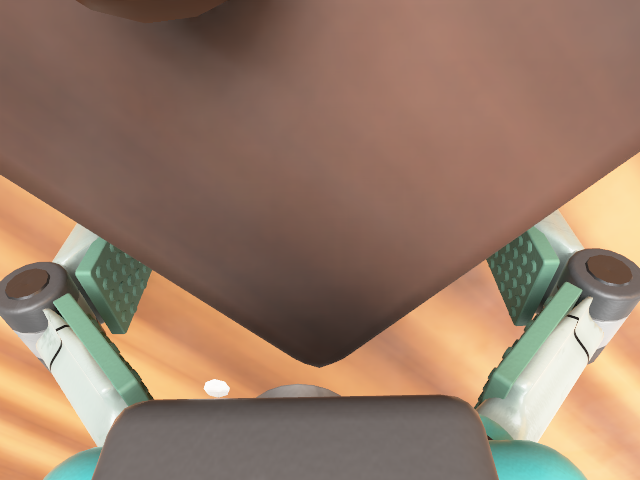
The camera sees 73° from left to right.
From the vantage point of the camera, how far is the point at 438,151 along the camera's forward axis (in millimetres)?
58

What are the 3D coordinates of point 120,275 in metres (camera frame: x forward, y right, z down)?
(0.108, -0.050, 0.009)

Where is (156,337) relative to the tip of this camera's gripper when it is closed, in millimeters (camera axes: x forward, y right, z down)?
(50, -69, 57)

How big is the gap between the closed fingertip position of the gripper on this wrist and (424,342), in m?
0.090

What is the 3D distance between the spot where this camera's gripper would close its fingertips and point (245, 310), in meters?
0.069

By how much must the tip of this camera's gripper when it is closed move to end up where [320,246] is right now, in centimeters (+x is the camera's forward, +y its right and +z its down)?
(-6.9, 0.1, 1.7)

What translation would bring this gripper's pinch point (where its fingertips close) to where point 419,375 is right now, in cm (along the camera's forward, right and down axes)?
(6.2, 4.6, 7.7)

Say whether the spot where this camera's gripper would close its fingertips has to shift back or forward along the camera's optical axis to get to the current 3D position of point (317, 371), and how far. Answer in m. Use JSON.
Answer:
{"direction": "forward", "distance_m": 0.061}

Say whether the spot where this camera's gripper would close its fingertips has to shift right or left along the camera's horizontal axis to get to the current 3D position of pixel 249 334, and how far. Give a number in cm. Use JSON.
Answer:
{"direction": "left", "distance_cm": 2.9}

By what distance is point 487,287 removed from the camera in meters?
0.169

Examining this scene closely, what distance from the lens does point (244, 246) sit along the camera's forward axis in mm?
67

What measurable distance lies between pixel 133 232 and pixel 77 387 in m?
0.039

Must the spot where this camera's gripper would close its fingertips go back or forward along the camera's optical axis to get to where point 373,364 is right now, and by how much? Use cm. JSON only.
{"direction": "forward", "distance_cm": 5.8}

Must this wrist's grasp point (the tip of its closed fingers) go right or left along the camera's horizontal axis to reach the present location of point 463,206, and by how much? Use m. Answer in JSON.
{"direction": "right", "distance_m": 0.021}

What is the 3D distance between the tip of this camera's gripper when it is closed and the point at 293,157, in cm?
7.7

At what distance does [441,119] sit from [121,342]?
6.93 inches

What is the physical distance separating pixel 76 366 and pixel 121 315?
2.7 centimetres

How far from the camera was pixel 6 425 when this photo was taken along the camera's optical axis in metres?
0.221

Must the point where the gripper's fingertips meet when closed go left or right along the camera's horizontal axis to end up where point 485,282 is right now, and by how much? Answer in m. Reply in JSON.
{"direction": "right", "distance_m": 0.065}

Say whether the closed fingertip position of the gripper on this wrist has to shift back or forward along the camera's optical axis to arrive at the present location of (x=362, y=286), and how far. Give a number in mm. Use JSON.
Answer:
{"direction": "back", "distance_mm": 65}
